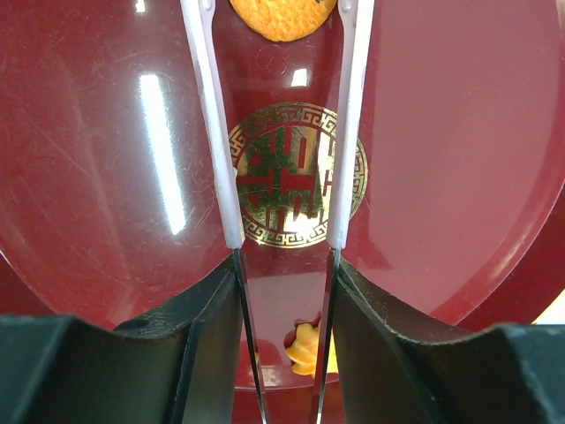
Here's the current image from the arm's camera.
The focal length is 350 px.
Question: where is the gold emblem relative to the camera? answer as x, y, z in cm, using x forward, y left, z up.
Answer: (15.1, 0.4, 3.1)

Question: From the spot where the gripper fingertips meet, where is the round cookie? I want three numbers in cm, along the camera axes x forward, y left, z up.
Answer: (-2.5, 0.2, 8.9)

